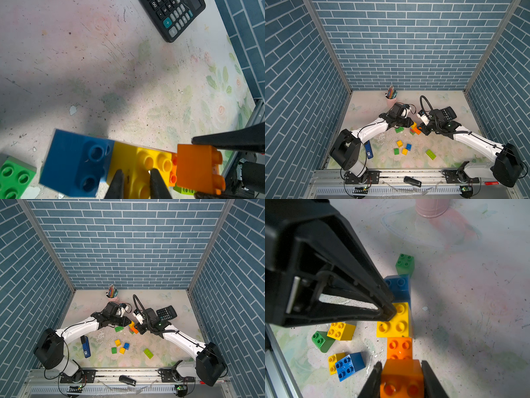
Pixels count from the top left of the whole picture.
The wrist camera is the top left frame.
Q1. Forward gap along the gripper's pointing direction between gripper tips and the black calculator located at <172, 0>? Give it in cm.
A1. 30.5 cm

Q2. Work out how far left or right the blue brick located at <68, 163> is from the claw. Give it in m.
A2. Left by 0.041 m

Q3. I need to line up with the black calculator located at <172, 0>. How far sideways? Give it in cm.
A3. Right by 7.8 cm

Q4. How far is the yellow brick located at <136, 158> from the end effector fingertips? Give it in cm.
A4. 1.2 cm

